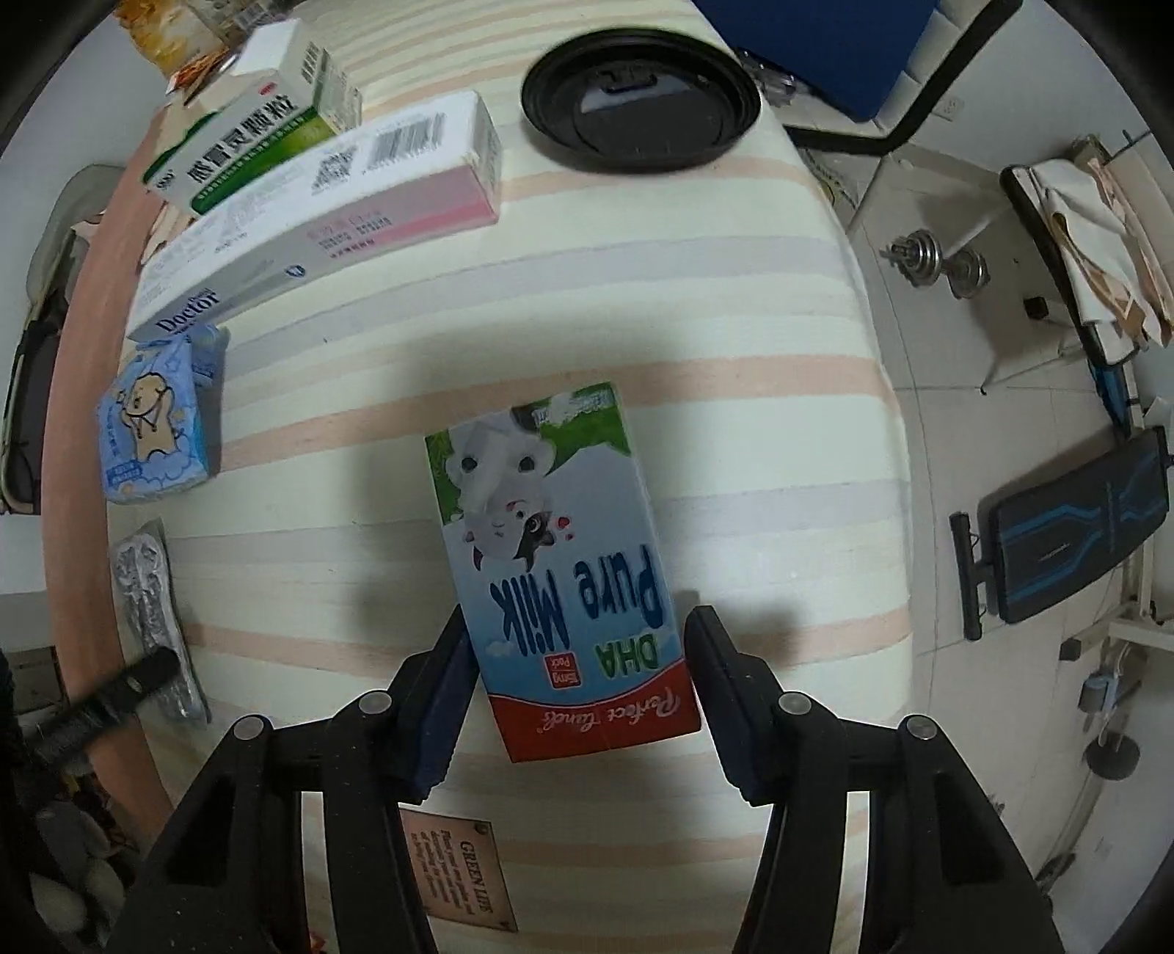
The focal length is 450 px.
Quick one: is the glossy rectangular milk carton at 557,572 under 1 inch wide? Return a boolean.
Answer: false
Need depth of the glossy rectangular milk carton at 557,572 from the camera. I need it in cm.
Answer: 9.7 centimeters
